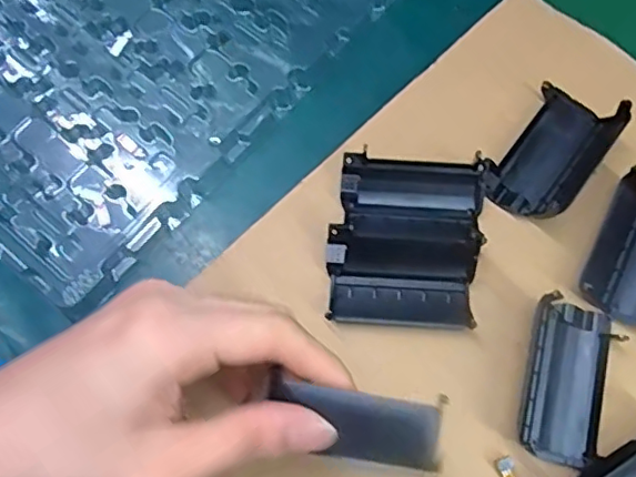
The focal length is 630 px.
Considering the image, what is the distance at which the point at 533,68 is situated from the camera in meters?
0.334

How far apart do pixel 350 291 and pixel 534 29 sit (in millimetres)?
177

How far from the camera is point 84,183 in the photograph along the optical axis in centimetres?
34.2

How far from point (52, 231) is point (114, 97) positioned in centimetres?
8.3

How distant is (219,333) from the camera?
0.218 meters

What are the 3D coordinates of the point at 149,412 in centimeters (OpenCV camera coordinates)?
(-5.6, 5.8, 21.3)

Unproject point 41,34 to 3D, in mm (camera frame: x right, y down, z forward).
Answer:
(-158, -117, 365)

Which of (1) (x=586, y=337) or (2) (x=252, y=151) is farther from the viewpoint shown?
(2) (x=252, y=151)

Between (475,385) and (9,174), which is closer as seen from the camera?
(475,385)

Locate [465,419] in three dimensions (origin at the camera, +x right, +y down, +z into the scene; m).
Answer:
(0.068, 0.084, 0.291)

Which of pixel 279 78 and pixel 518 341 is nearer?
pixel 518 341

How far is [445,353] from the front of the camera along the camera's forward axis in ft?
0.990

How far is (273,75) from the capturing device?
35.0 centimetres

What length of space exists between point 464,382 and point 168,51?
24.4 centimetres

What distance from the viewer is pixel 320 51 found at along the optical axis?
358mm

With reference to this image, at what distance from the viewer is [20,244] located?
33.0cm

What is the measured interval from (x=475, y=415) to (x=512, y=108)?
15.8 cm

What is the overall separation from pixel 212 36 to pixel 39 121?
0.108m

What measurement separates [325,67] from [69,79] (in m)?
0.145

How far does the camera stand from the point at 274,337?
0.227 meters

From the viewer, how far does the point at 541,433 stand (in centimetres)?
28.4
